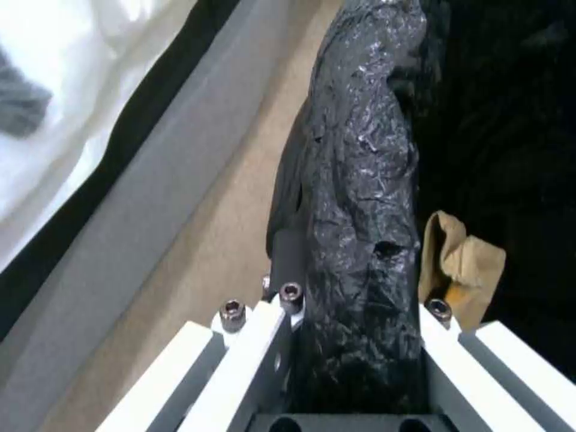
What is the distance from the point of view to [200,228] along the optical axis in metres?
0.604

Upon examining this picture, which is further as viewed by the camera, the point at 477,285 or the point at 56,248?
the point at 56,248

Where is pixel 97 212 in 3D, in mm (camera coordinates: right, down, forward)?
(-273, -8, 413)

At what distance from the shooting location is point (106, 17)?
291mm

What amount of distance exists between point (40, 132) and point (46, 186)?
49 mm

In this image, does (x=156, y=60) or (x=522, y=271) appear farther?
(x=156, y=60)

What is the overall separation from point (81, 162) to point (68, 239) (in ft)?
0.370

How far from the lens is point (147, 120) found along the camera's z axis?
454 millimetres

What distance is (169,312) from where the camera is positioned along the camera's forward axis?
1.736ft

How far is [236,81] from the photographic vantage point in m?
0.622

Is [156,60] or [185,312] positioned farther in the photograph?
[185,312]

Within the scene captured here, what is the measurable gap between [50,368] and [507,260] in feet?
1.920

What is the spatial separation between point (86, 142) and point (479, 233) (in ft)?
1.248

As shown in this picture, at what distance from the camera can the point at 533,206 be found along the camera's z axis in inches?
7.65

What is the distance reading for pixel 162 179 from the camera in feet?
1.667

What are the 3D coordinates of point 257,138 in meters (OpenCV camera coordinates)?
(-0.079, -0.146, 0.706)

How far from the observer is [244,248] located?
57.5 cm

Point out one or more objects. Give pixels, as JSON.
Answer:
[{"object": "black bag", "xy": [360, 198]}]
